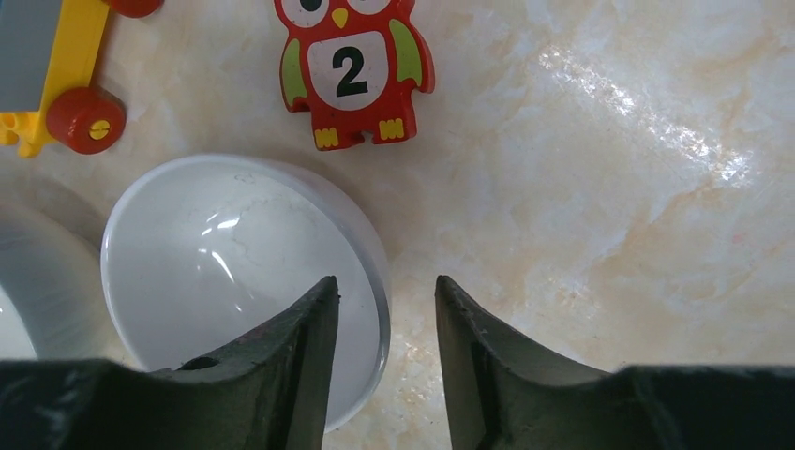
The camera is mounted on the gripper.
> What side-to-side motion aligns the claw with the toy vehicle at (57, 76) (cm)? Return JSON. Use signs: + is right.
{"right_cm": -13.3}
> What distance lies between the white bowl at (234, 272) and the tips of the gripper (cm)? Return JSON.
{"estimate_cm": 7.9}
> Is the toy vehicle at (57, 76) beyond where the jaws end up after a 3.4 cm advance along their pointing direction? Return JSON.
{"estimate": true}
